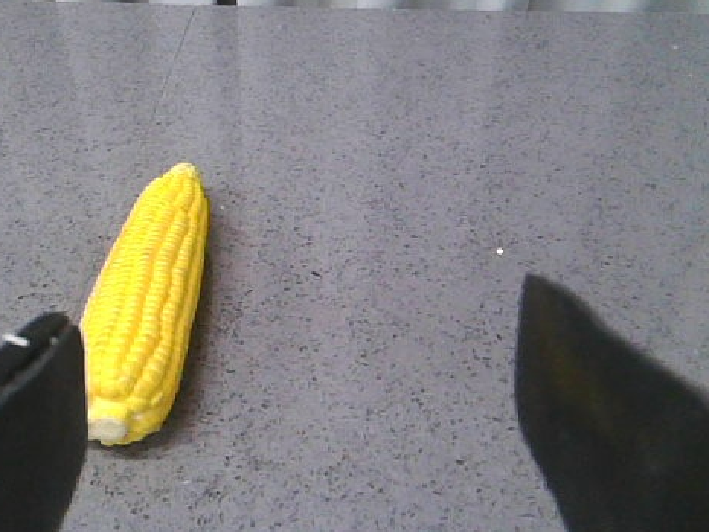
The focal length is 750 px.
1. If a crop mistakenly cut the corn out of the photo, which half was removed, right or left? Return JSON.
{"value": "left"}
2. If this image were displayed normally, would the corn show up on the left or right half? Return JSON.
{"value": "left"}
